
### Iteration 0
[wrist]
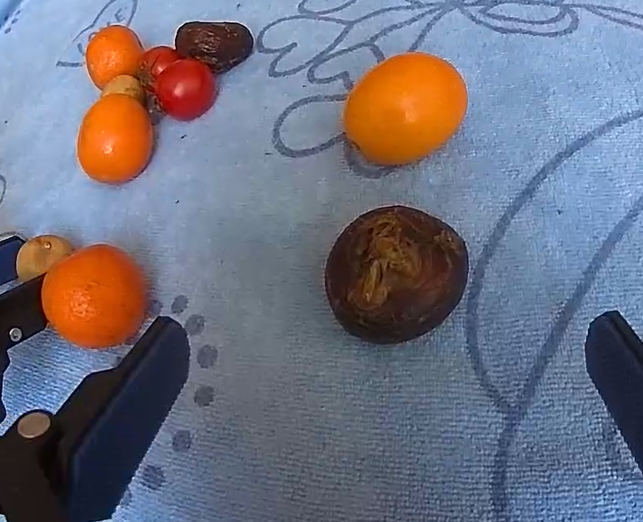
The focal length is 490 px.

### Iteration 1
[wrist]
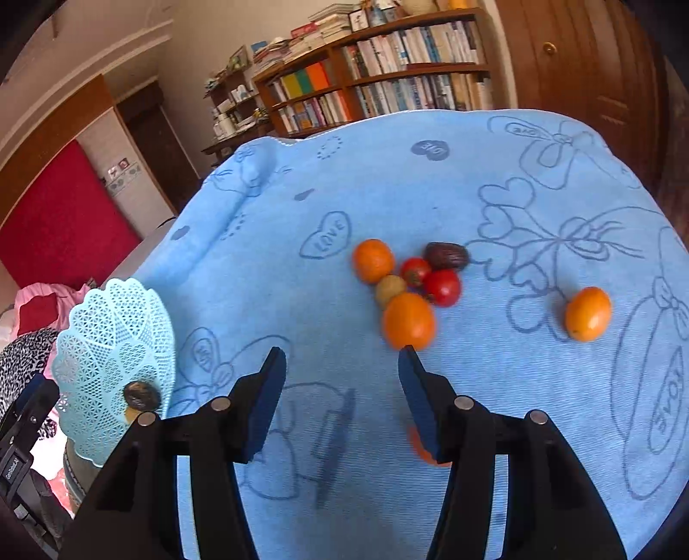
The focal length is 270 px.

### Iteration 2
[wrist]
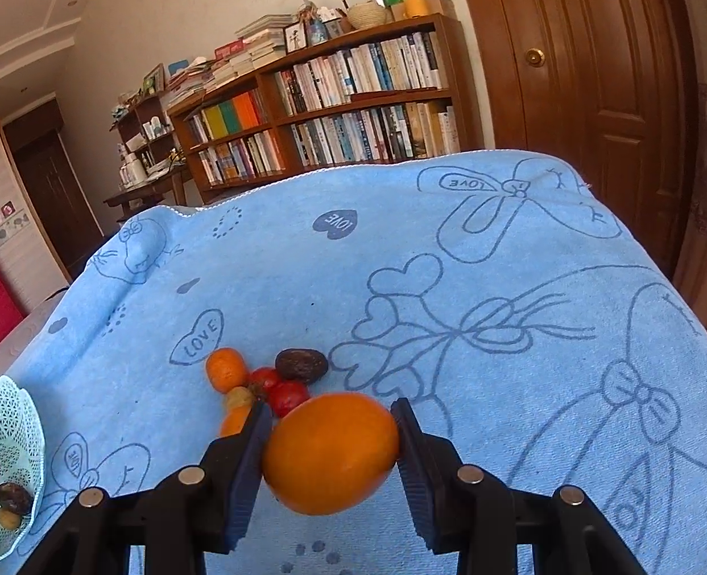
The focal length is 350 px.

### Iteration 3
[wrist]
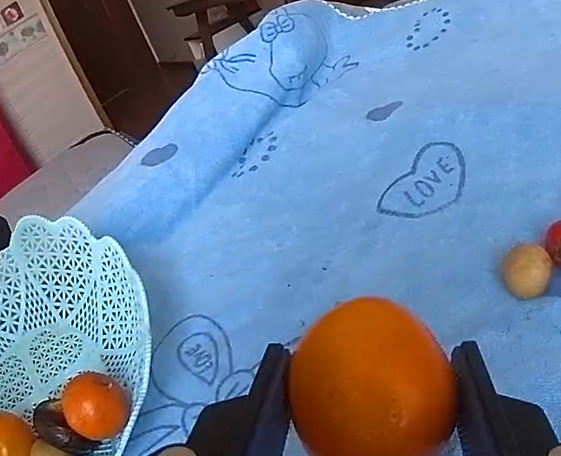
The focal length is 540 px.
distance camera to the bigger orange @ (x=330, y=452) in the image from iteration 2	8.4cm
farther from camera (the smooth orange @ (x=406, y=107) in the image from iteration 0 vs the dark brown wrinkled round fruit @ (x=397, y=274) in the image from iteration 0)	the smooth orange
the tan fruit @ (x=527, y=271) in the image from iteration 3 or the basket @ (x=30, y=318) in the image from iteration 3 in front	the tan fruit
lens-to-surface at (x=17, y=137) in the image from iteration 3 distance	335.9cm
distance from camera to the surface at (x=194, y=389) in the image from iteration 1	21.0cm
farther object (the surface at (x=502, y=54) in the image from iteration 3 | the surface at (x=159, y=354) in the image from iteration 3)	the surface at (x=502, y=54) in the image from iteration 3
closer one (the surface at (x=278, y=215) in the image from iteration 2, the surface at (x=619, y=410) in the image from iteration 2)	the surface at (x=619, y=410) in the image from iteration 2
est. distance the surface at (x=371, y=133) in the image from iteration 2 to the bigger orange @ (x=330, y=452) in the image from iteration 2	136.6cm
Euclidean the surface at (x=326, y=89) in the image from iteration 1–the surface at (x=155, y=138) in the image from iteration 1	482.7cm
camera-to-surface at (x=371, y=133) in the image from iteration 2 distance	128.4cm
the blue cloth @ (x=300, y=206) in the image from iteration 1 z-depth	36.0cm
